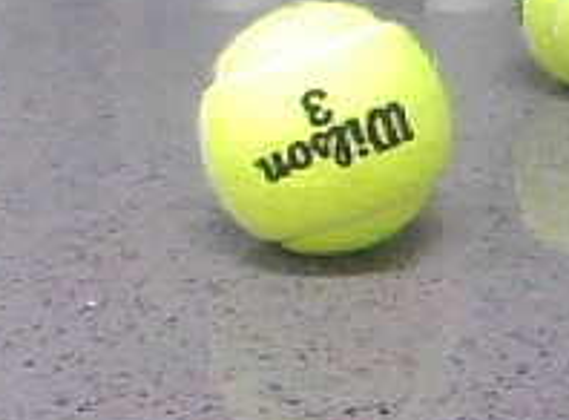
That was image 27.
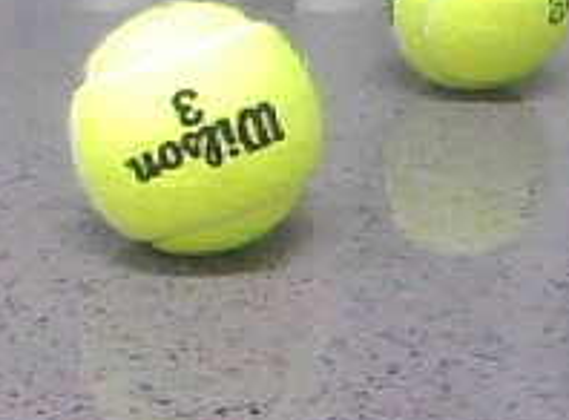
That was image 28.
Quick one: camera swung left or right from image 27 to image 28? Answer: Right
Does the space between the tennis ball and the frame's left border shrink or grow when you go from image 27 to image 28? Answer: Shrink
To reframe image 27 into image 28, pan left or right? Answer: Right
